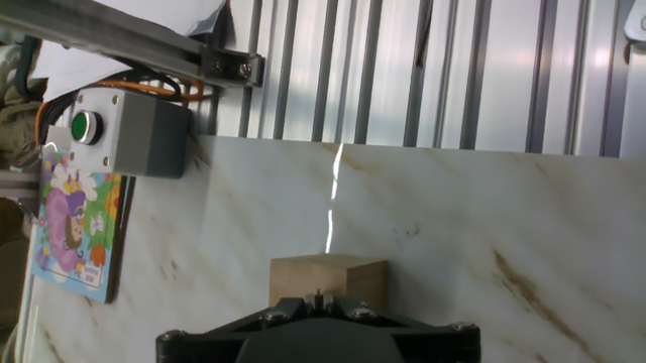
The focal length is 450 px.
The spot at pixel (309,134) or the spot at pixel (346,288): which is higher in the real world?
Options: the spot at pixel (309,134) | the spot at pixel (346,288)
the spot at pixel (346,288)
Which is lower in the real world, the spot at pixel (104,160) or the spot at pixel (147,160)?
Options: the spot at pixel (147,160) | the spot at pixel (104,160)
the spot at pixel (147,160)
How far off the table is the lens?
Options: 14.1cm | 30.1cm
30.1cm
